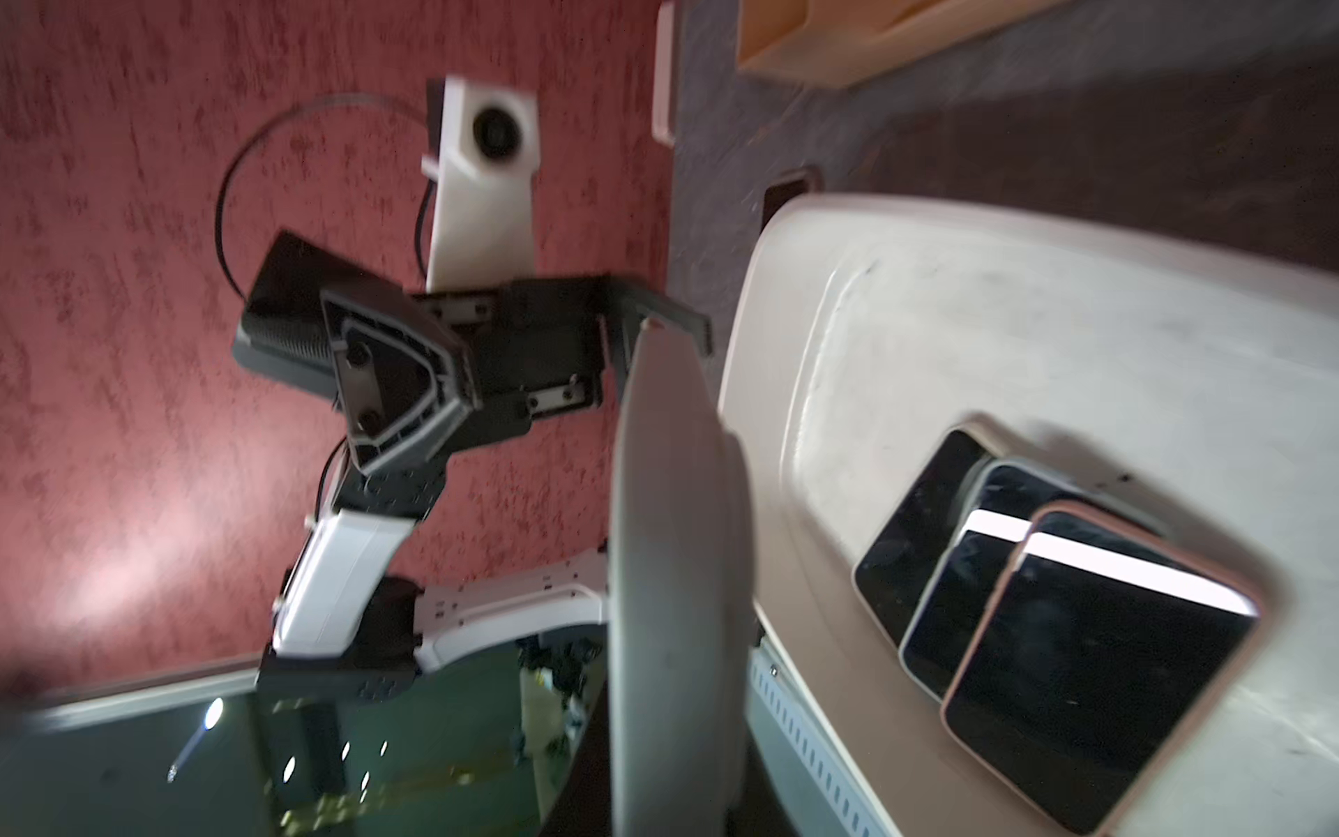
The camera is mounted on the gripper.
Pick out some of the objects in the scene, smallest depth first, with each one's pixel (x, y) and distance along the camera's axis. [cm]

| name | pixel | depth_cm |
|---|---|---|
| black smartphone | [1100, 643] | 20.9 |
| black smartphone | [998, 512] | 23.8 |
| black smartphone | [893, 575] | 32.0 |
| black smartphone | [793, 183] | 41.2 |

